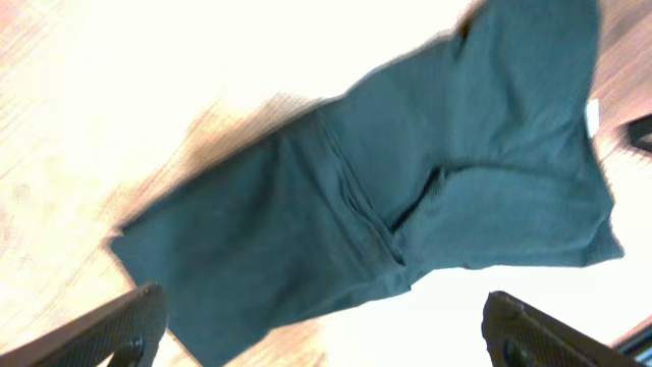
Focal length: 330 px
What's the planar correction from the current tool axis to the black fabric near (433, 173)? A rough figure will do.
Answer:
right by 0.09 meters, down by 0.04 meters
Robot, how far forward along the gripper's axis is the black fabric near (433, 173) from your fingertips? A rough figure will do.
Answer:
around 0.18 meters
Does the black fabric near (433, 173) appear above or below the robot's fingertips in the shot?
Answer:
above
